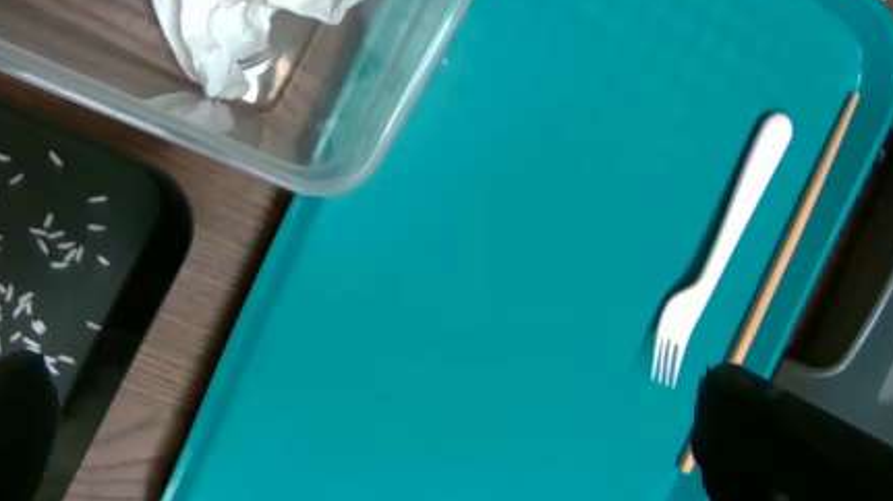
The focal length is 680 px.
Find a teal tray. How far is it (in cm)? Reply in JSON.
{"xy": [431, 390], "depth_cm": 33.1}
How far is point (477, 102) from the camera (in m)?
0.314
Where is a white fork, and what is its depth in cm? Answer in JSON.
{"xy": [769, 148], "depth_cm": 36.5}
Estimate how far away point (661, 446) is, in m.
0.386
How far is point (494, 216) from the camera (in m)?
0.326
